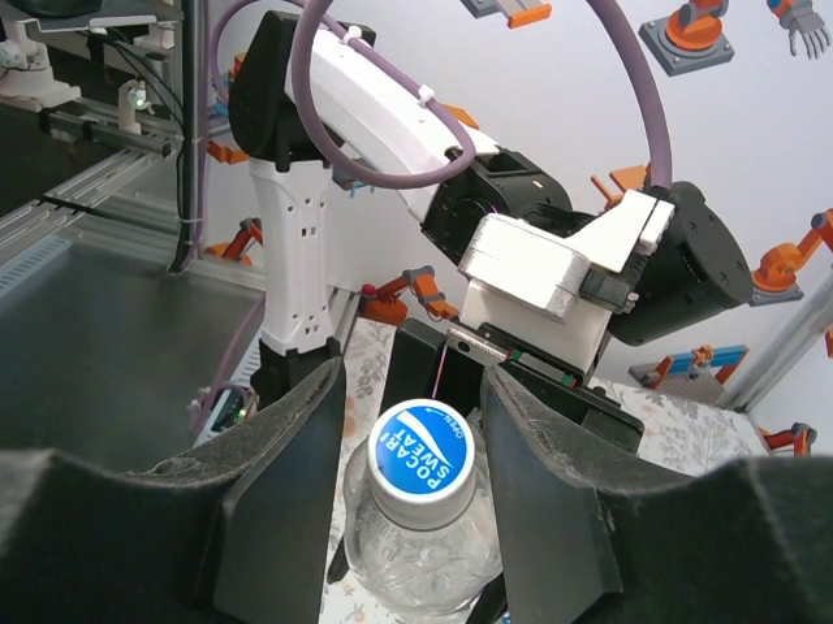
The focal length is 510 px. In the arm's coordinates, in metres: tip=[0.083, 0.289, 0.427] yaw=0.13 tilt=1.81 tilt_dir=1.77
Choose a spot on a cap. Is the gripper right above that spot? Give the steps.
Cap: pixel (421, 464)
Where the gripper would land: below the picture
Gap right in the picture: about 0.005 m
Gap up in the picture: about -0.026 m (measured in the arm's xy plane; from this camera angle, the point appears above the landing spot)
Picture right, in the arm's axes = (cos(yaw), sin(yaw)) = (cos(0.13), sin(0.13)) = (0.992, 0.130)
Picture up, in the arm's axes = (-sin(yaw), cos(yaw)) = (-0.130, 0.992)
Move = gap right * picture right + gap up * picture up = 0.005 * (0.992, 0.130) + (-0.026) * (-0.130, 0.992) = (0.008, -0.025) m
Goal = tip + move = (0.083, 0.289) + (0.008, -0.025) = (0.091, 0.264) m
Length of the move = sqrt(0.008^2 + (-0.025)^2) = 0.026 m
Lined up (within 0.02 m)? 0.026 >= 0.02, so no
